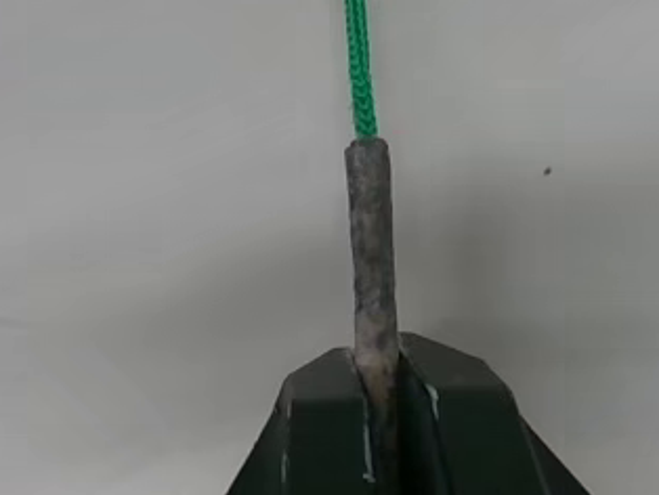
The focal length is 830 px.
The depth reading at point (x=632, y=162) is 114 mm.
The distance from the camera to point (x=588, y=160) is 113 mm.
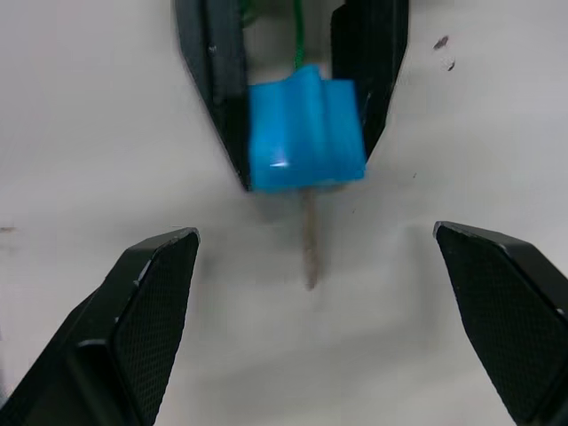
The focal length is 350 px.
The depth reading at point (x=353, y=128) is 92 mm.
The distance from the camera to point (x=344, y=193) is 113 mm.
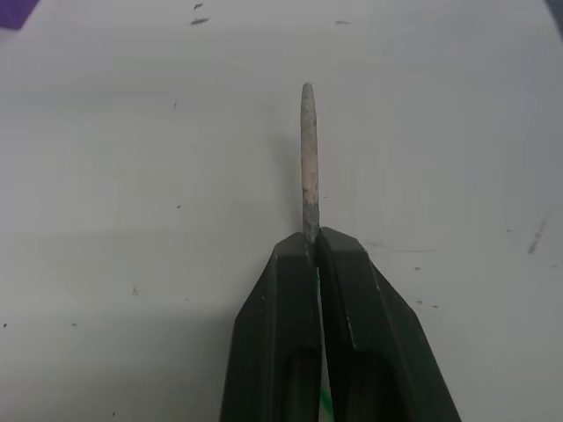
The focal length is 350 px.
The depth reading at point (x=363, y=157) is 126 mm.
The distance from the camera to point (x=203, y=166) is 121 mm.
